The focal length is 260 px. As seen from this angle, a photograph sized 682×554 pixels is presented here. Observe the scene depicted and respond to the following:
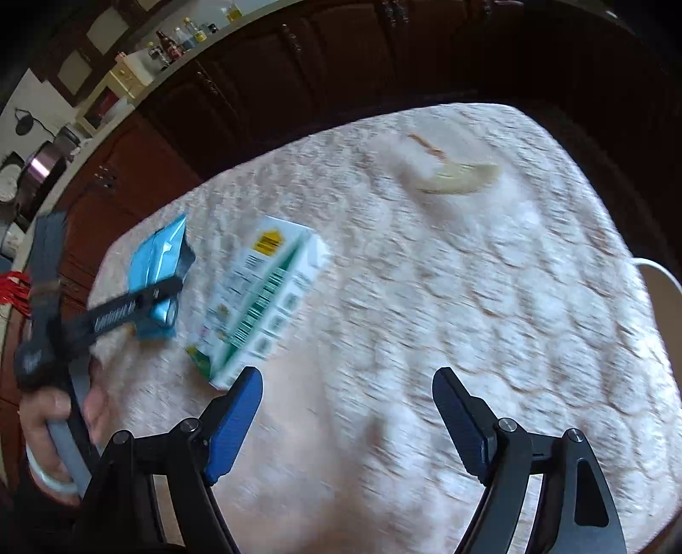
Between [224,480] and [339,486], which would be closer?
[339,486]

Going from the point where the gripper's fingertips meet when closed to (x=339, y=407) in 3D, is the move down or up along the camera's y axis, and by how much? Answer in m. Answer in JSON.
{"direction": "down", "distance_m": 0.025}

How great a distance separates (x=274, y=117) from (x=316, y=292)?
1.183 meters

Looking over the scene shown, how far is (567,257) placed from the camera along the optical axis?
12.7cm

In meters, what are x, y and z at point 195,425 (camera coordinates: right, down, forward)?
(-0.047, 0.039, 0.068)

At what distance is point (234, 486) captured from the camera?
0.142 metres

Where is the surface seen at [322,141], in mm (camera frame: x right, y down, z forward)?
(-24, -188, 266)

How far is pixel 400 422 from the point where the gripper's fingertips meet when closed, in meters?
0.043

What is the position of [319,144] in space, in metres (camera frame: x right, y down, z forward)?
(-0.027, -0.182, 0.265)

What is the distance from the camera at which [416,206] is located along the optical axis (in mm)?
186

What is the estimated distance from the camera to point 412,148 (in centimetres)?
21.2

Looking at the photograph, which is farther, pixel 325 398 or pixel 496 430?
pixel 325 398

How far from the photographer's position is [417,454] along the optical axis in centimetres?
12.2

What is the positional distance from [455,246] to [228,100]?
1.224 m

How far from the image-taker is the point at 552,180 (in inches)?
5.83

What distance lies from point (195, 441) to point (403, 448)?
0.107 meters

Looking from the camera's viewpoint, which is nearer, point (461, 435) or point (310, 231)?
point (461, 435)

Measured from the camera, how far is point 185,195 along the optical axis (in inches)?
13.31

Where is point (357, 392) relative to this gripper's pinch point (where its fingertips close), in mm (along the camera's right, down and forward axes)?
(7, 16, 19)

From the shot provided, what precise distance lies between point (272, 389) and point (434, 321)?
0.113 metres

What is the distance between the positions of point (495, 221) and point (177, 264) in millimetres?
265

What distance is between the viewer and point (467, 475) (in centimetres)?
10.5

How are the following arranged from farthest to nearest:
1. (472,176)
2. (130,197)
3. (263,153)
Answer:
1. (263,153)
2. (130,197)
3. (472,176)

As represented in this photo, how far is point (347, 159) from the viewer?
0.772 feet

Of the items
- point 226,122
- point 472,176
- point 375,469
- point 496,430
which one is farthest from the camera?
point 226,122

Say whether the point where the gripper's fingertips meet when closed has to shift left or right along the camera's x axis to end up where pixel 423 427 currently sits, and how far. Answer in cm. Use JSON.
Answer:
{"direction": "right", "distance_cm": 4.2}
